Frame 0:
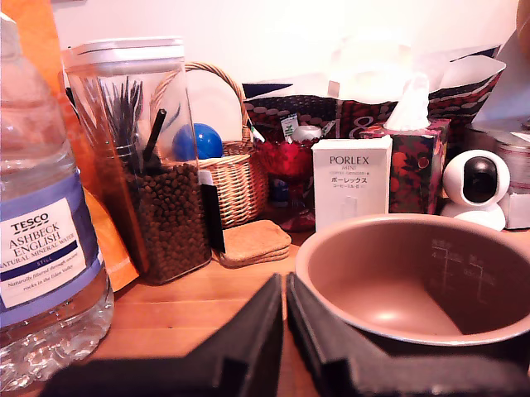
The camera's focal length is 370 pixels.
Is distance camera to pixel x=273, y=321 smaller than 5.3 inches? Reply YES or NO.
YES
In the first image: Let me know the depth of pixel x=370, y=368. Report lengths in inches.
2.2 inches
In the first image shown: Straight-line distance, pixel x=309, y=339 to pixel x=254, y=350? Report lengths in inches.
0.5 inches
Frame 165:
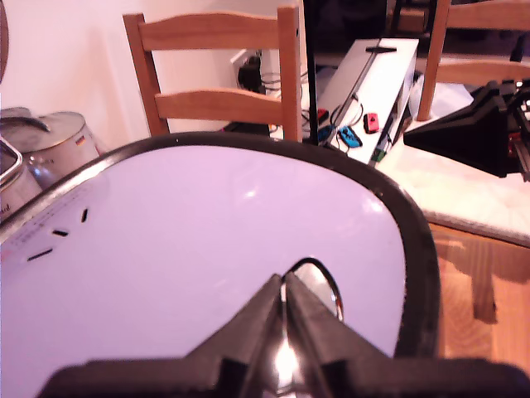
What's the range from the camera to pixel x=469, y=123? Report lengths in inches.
13.3 inches
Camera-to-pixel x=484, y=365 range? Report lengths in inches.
2.2 inches
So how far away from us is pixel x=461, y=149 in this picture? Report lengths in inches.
13.7 inches
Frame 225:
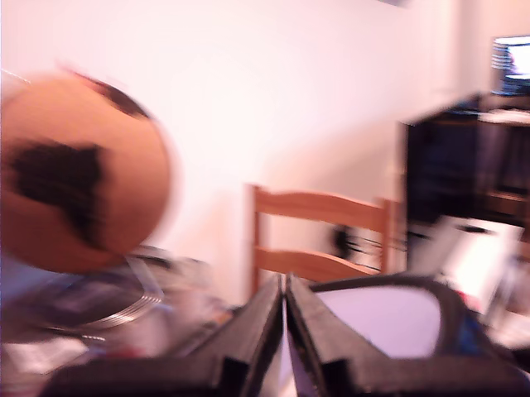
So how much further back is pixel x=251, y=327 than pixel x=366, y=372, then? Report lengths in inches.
1.5 inches
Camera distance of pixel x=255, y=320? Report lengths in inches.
3.8 inches
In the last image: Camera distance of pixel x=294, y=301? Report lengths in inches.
4.2 inches
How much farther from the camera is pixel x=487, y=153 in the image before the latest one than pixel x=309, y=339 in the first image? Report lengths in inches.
9.7 inches
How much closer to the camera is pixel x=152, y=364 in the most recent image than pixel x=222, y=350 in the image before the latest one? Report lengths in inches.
1.0 inches
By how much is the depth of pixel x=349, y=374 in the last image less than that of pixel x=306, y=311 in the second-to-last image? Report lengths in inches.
1.8 inches
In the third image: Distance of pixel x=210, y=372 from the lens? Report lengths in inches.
2.2 inches
